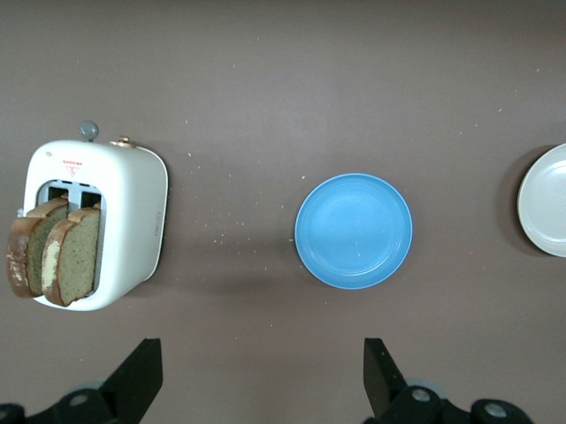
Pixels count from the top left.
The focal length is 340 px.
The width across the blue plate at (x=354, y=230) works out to twenty centimetres.
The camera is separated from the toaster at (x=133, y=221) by forty-six centimetres.
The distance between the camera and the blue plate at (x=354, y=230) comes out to fifty-nine centimetres.
